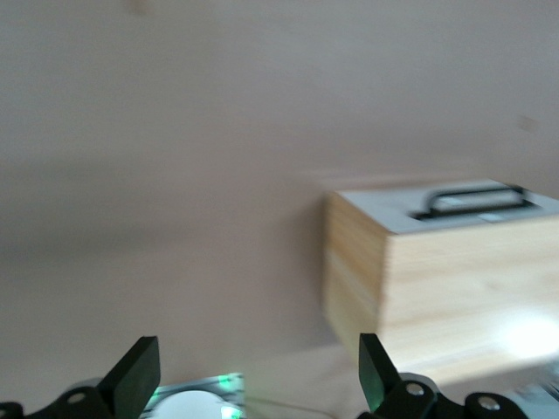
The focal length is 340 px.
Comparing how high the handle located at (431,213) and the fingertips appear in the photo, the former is higher.
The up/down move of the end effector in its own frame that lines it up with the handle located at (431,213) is 3 centimetres up.
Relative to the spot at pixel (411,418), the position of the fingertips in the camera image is higher.
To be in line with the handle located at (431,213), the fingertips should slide 22 centimetres to the right.
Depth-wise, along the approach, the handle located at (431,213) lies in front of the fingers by 31 centimetres.
